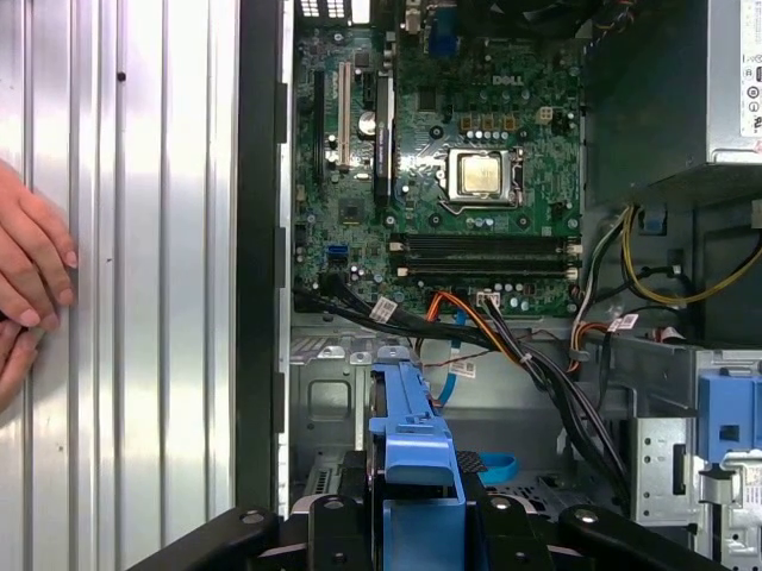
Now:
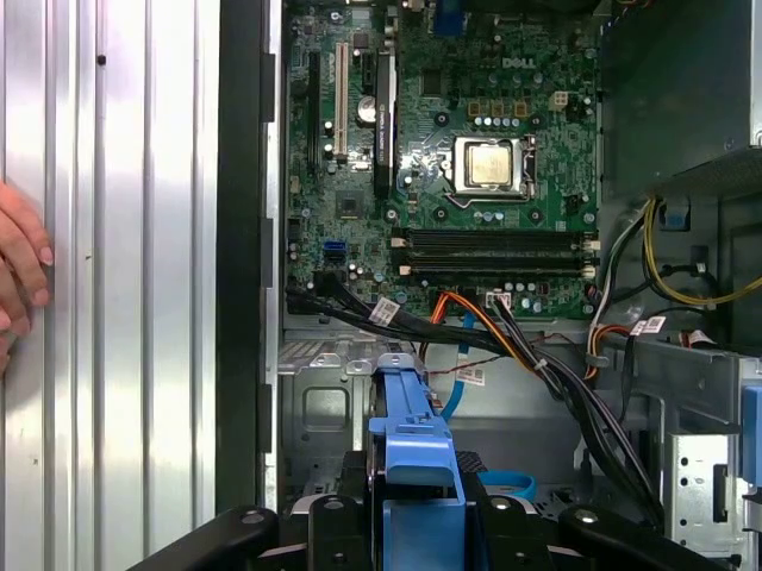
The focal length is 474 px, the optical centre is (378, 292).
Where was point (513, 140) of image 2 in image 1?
[503, 152]
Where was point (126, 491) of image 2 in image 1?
[145, 477]
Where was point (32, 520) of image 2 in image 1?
[58, 502]
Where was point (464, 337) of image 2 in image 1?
[457, 333]
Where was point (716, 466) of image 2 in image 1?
[675, 446]
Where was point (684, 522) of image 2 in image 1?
[647, 495]
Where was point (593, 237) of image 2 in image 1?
[576, 241]
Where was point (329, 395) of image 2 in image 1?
[332, 387]
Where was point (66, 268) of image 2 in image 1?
[88, 270]
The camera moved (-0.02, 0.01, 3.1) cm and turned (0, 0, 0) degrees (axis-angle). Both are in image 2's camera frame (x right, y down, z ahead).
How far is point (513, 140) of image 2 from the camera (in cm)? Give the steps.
Same point in image 1: (503, 152)
Lens distortion: small
With the camera's turn undone = (503, 152) rotated by (0, 0, 0) degrees = (503, 152)
Shift in y = 152 − 140 = 12 px
Pixels from centre = 152 − 292 = -140 px
Depth = (focal length × move down − pixels from centre × move ahead) ÷ shift = (474 × 0.01 − (-140) × 3.1) ÷ 12 = (4.74 − (-434)) ÷ 12 = 438.74 ÷ 12 = 36.6 cm
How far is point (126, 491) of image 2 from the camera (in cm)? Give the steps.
Same point in image 1: (145, 477)
Lens distortion: small
With the camera's turn undone = (145, 477) rotated by (0, 0, 0) degrees = (145, 477)
Shift in x = 145 − 126 = 19 px
Pixels from centre = 145 − 378 = -233 px
Depth = (focal length × move right − pixels from centre × move ahead) ÷ shift = (474 × (-0.02) − (-233) × 3.1) ÷ 19 = (-9.48 − (-722.3)) ÷ 19 = 712.82 ÷ 19 = 37.5 cm
